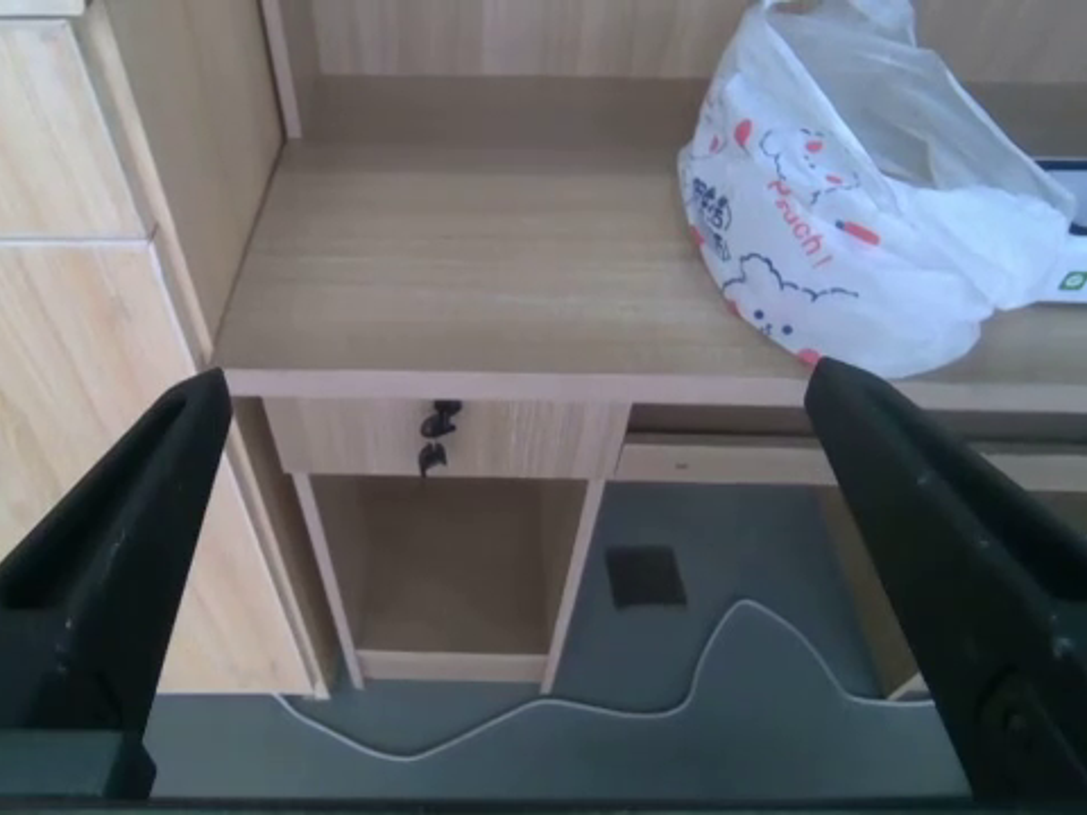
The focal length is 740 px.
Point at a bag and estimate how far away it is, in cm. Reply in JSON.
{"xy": [854, 204], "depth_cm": 44.6}
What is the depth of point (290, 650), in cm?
80.2
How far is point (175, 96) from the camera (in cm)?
42.5
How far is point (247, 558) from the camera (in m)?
0.659
